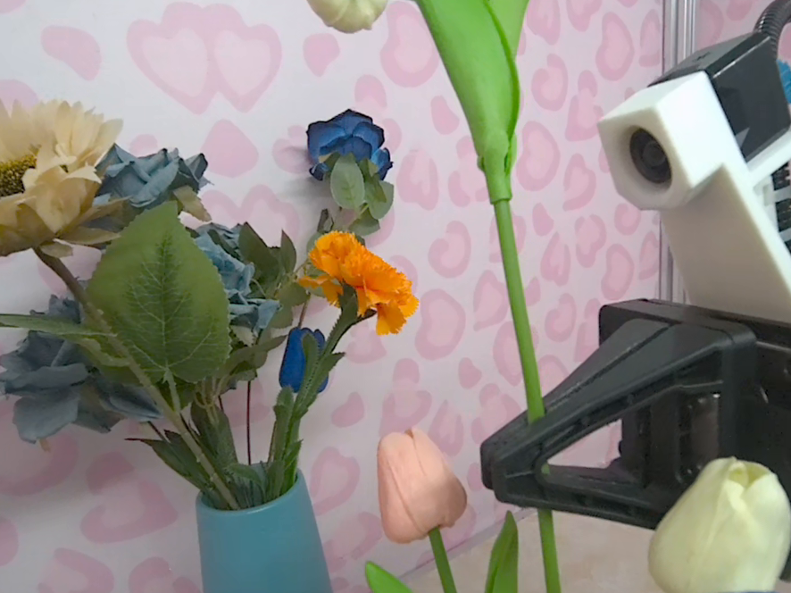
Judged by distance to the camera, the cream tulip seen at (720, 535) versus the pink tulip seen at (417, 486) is closer.
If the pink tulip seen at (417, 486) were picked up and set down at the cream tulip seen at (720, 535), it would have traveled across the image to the right.
